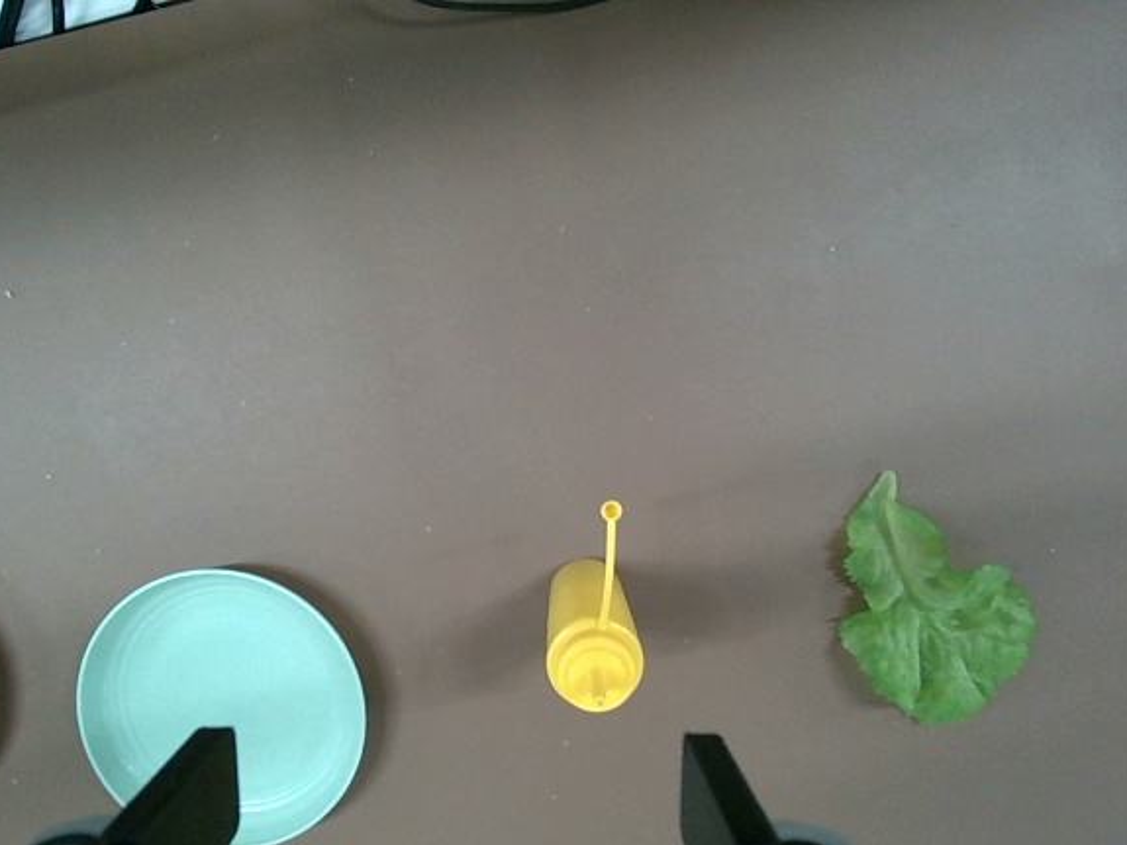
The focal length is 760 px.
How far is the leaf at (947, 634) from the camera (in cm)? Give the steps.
Actual span ≈ 13.5 cm
Edges: (851, 553), (1002, 681)
Span in pixels = sqrt((1002 - 851)^2 + (681 - 553)^2) = 198 px
Depth = focal length * actual span / span in pixels = 760 * 13.5 / 198 = 51.8 cm
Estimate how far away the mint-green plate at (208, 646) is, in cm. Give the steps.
Actual span ≈ 19.8 cm
Edges: (89, 648), (359, 759)
Span in pixels = sqrt((359 - 89)^2 + (759 - 648)^2) = 292 px
Depth = focal length * actual span / span in pixels = 760 * 19.8 / 292 = 51.5 cm
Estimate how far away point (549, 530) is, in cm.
51.0
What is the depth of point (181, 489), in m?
0.520
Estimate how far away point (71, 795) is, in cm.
54.8
